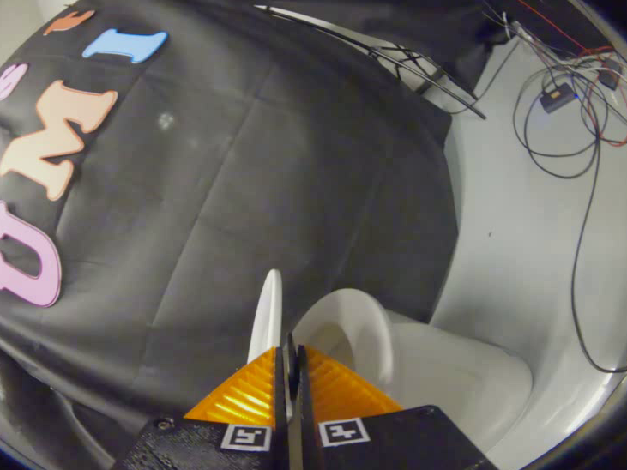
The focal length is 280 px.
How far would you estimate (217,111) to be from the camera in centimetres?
52.2

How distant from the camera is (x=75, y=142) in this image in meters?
0.448

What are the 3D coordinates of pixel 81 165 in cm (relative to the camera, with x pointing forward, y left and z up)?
(45.5, 53.9, 18.5)

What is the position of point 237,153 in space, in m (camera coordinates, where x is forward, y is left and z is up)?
(0.528, 0.155, 0.192)

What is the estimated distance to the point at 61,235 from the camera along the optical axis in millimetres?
442

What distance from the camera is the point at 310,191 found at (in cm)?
55.0

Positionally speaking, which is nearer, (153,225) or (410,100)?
(153,225)

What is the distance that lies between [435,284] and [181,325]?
0.552m

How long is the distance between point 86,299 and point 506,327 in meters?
0.849

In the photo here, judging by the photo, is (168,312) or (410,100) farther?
(410,100)

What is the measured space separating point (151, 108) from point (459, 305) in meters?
0.830

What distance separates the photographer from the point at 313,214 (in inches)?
21.66

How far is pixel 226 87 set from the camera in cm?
52.5

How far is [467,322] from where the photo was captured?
44.0 centimetres

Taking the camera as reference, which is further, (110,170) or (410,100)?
(410,100)

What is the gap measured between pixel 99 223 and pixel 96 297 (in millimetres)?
194

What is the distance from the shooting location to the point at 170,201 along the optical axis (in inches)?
19.78
